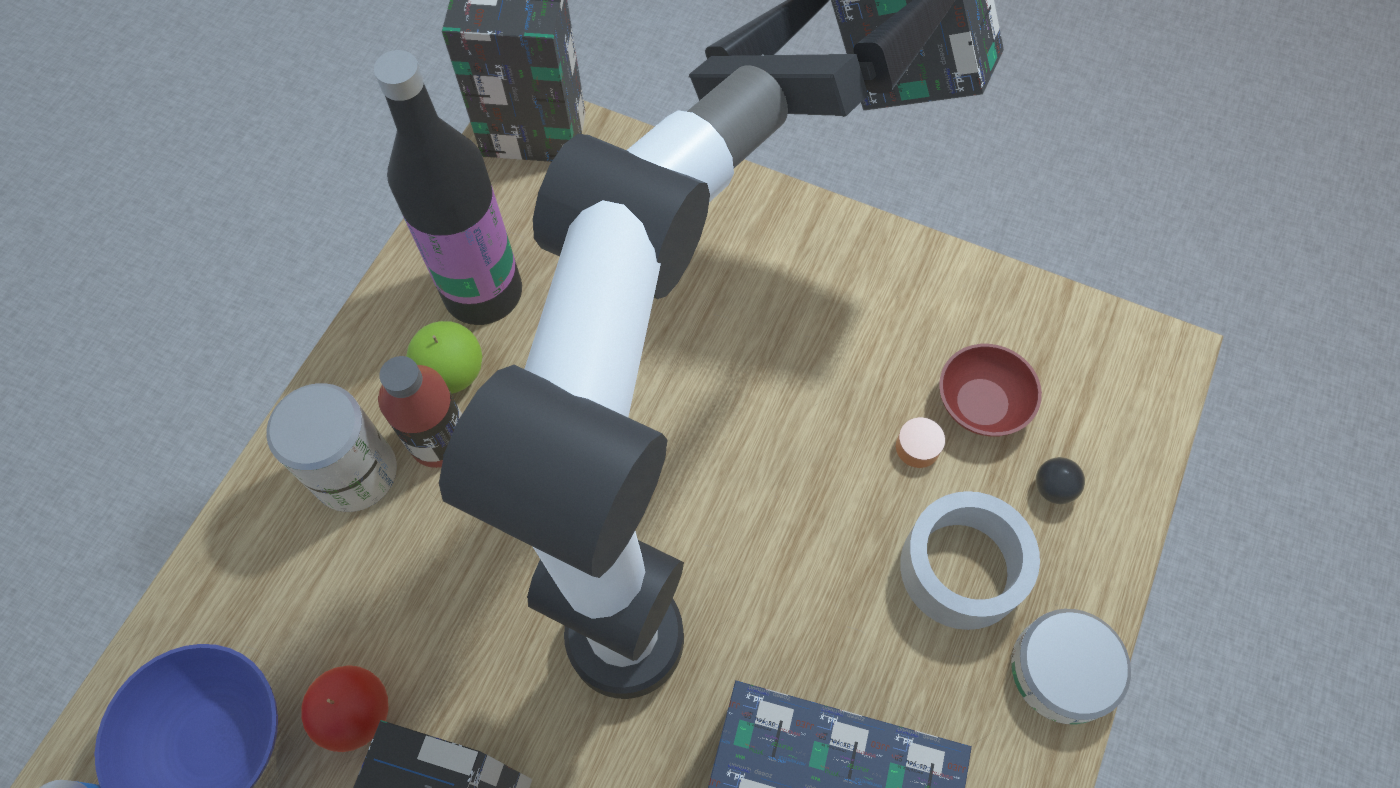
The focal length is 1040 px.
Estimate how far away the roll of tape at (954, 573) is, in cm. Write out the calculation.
Actual span ≈ 11.2 cm
Opposite edges: (920, 608), (1017, 511)
Span in the image = sqrt((1017 - 920)^2 + (608 - 511)^2) = 137 px
Distance from the camera = focal length * actual span / span in the image = 1040 * 11.2 / 137 = 85.0 cm
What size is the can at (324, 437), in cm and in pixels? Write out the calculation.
Actual span ≈ 12.0 cm
Opposite edges: (284, 397), (383, 496)
Span in the image = sqrt((383 - 284)^2 + (496 - 397)^2) = 140 px
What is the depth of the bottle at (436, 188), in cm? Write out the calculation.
Actual span ≈ 7.3 cm
Opposite edges: (399, 206), (485, 166)
Span in the image = sqrt((485 - 399)^2 + (206 - 166)^2) = 95 px
Distance from the camera = focal length * actual span / span in the image = 1040 * 7.3 / 95 = 79.9 cm
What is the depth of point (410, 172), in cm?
78.6
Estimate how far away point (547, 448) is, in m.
0.445
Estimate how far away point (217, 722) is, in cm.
82.3
